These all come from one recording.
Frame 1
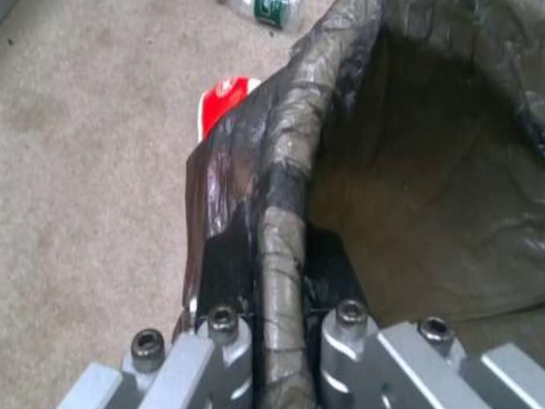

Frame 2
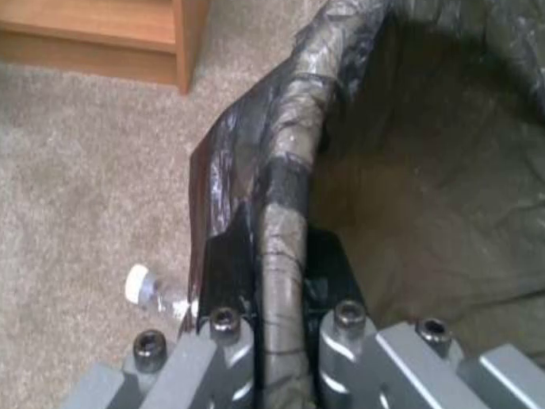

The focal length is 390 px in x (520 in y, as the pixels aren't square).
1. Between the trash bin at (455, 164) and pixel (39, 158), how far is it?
approx. 500 millimetres
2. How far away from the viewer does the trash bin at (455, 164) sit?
approx. 202 millimetres
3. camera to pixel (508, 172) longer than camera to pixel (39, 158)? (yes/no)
no
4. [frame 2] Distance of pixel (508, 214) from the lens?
approx. 208 millimetres
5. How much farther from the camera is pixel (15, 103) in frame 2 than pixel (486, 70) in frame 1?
359 millimetres
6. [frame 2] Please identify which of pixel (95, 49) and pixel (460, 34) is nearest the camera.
pixel (460, 34)
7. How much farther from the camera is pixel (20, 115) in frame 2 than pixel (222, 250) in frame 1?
396 millimetres
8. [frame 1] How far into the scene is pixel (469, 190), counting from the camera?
approx. 214 millimetres
